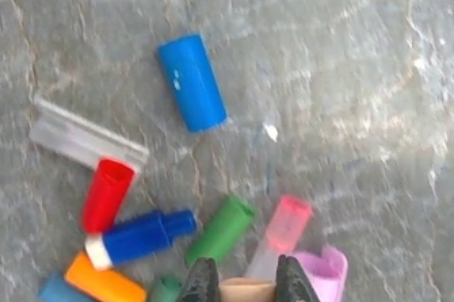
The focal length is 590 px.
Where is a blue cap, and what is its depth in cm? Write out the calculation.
Pixel: (183, 57)
Edge pixels: (177, 40), (208, 128)
Size in the image = sqrt((208 - 177)^2 + (128 - 40)^2) = 93 px
True size: about 3.0 cm
Depth = focal length * true size / size in the image = 590 * 3.0 / 93 = 19.0 cm
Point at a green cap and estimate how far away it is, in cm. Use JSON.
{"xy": [231, 221], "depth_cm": 21.7}
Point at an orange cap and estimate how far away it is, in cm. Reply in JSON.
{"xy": [103, 285], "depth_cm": 21.9}
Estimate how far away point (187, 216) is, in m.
0.21
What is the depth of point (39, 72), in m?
0.20
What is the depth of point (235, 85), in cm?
20.8
